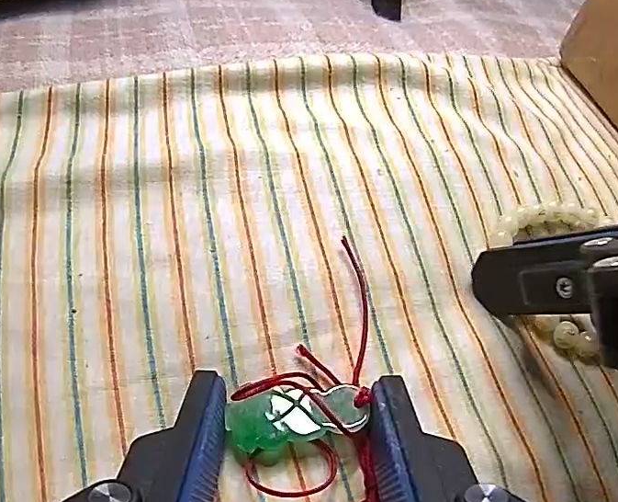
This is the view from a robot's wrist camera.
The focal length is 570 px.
The depth at pixel 247,141 is 7 in.
The camera sees pixel 168,329 at a depth of 5 in.
In this image, the depth of pixel 235,203 is roughly 6 in.
